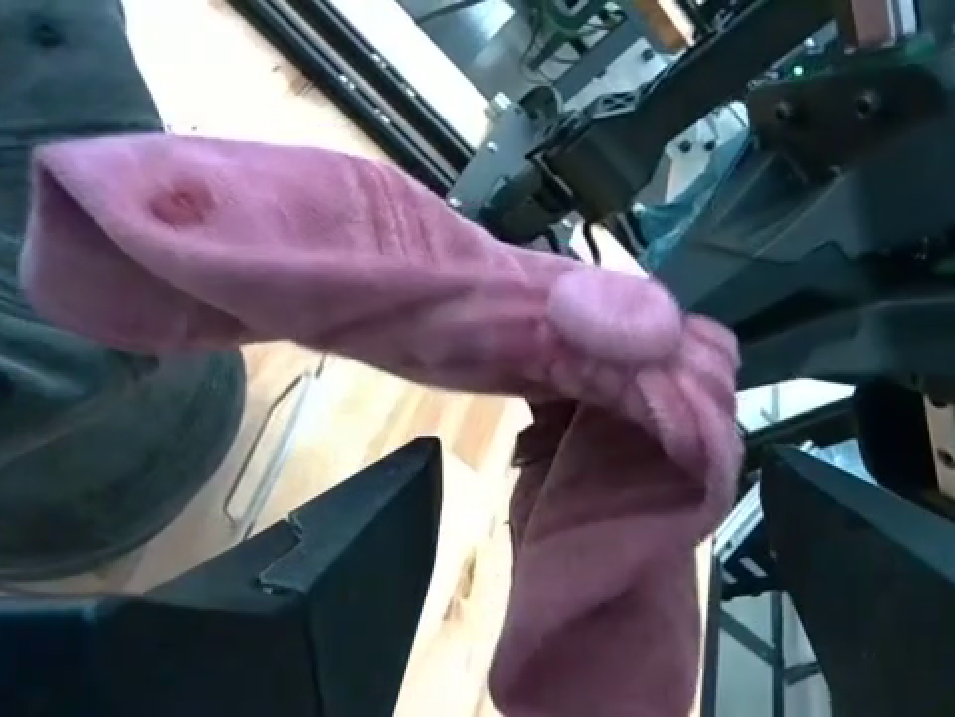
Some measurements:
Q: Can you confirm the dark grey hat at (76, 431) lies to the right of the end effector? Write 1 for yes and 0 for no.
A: 0
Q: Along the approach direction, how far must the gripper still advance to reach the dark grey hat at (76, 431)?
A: 11.1 centimetres
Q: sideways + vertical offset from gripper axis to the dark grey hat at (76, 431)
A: 18.6 centimetres left, 4.6 centimetres down
